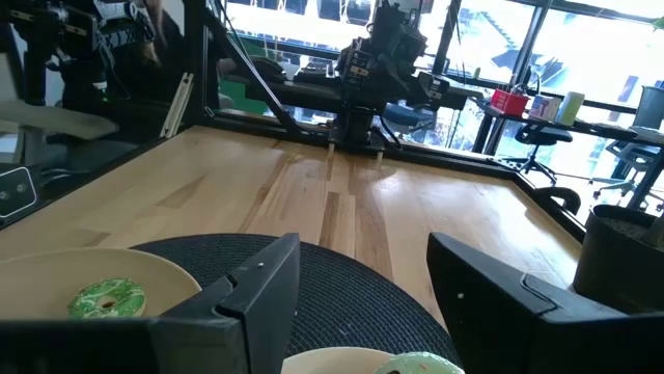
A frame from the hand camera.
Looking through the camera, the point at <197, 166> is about 0.54 m away.
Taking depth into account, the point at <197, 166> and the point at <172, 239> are 0.21 m apart.
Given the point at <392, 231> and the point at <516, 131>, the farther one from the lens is the point at <516, 131>.
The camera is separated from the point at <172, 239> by 0.36 m.
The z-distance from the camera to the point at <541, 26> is 3.23 m.
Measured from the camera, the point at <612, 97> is 3.37 m away.
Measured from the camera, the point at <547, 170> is 3.59 m away.
